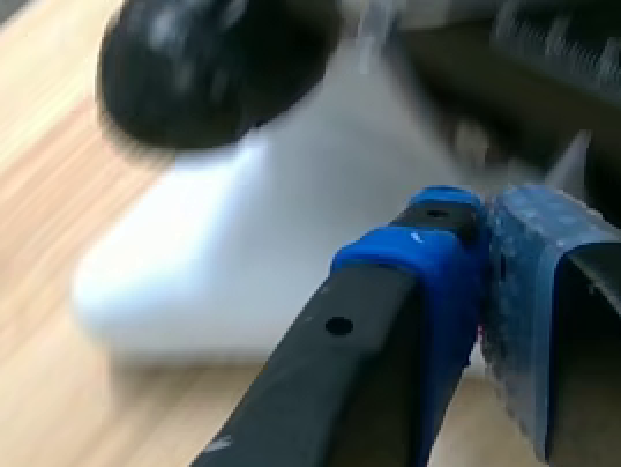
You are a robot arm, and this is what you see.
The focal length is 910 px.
Of the spot at x=278, y=21 and the spot at x=3, y=431, nearest the camera position is the spot at x=278, y=21.
The straight-line distance between the spot at x=294, y=357 and the spot at x=178, y=331 is 9 inches.
Comparing how far the spot at x=294, y=357 and the spot at x=178, y=331 are from the camera, the nearer is the spot at x=294, y=357.
The camera sees the spot at x=490, y=440 at a depth of 12 inches.
Relative to the camera, the spot at x=585, y=128 sits at a depth of 6 inches.
Relative to the camera, the spot at x=84, y=93 sits at a depth of 17 inches.
